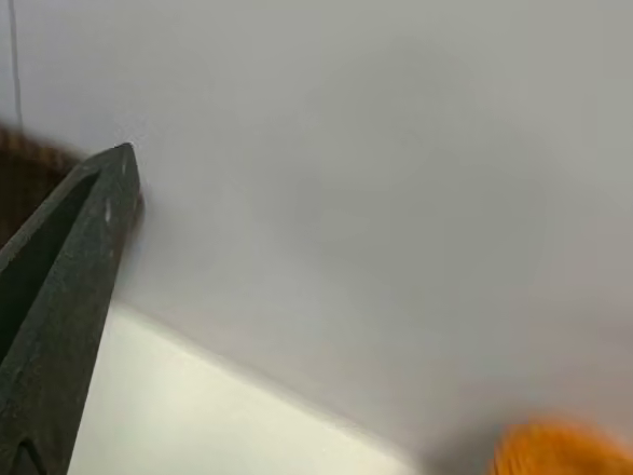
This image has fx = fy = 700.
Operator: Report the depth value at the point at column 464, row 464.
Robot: 0.406 m
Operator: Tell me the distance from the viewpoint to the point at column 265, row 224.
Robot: 0.375 m
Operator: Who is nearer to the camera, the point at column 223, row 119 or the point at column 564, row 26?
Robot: The point at column 564, row 26
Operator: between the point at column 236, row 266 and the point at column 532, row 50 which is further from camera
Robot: The point at column 236, row 266
